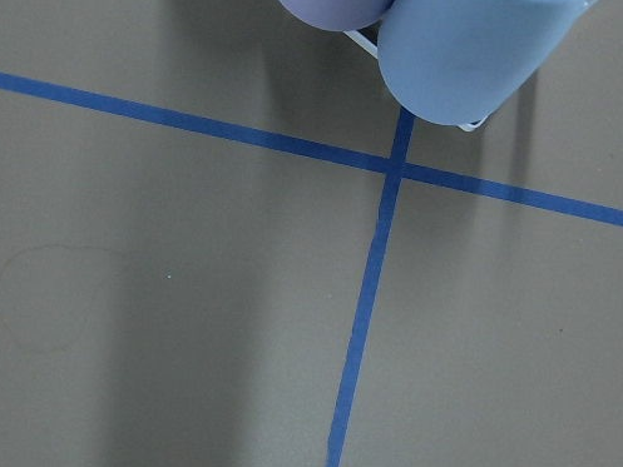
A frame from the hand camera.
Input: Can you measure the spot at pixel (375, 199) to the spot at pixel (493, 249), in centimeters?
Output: Approximately 7.9 centimeters
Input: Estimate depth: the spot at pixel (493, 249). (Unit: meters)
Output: Approximately 0.353 meters
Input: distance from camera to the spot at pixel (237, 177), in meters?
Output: Approximately 0.361 meters
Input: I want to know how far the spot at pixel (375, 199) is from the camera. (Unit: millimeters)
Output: Approximately 356 millimeters
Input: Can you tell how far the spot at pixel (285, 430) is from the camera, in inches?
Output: Approximately 14.3 inches
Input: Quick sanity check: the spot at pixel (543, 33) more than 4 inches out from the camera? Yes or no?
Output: Yes
